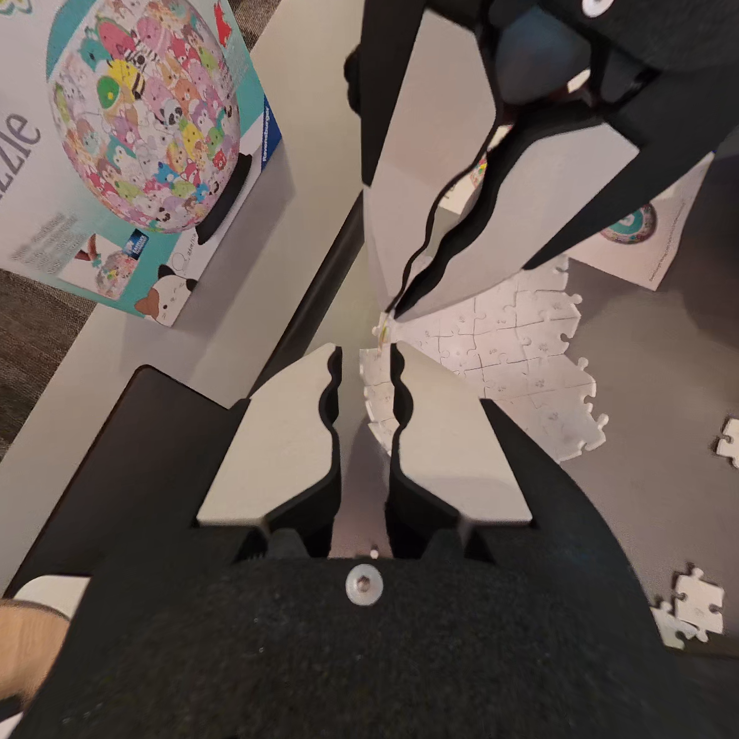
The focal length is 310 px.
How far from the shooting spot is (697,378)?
21.7cm

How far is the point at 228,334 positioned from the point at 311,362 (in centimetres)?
16.9

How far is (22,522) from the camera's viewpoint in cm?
24.4

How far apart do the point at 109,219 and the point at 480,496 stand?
23.2 centimetres

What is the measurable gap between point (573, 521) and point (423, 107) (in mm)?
105

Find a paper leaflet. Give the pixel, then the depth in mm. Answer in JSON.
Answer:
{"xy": [639, 239], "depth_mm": 232}

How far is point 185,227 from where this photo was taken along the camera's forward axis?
0.732 ft

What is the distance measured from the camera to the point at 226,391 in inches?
9.64

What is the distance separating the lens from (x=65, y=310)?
40.40 inches

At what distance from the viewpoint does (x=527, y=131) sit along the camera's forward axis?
0.083m

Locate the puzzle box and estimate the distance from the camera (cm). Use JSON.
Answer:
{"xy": [140, 140], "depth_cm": 17.2}

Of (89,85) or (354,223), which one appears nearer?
(89,85)

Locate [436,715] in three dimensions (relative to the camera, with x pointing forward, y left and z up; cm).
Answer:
(3.7, -0.8, -4.2)

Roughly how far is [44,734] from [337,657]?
0.121ft

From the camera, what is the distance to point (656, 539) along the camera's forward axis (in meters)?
0.207

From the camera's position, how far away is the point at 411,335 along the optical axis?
19.8cm

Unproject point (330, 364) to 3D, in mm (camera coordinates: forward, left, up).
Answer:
(112, 14, 2)

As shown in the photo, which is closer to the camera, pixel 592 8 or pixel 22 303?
pixel 592 8

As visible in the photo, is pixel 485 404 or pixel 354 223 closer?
pixel 485 404
